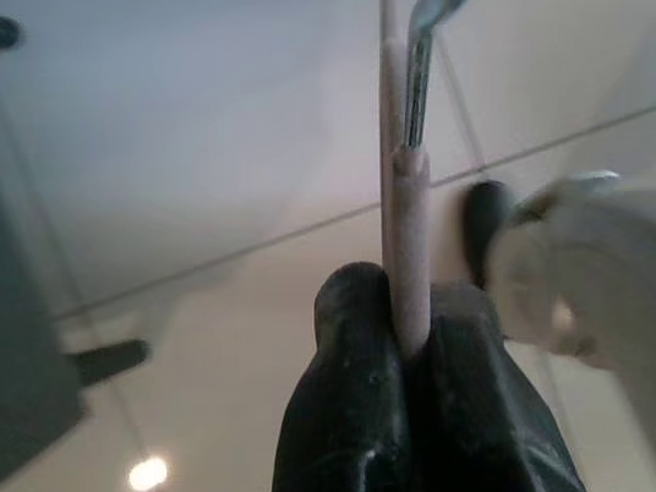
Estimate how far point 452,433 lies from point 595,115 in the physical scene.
24.3 inches
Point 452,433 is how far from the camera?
2.4 inches
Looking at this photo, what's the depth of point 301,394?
2.6 inches
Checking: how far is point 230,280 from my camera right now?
24.6 inches
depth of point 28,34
26.1 inches
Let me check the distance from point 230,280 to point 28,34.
16.3 inches
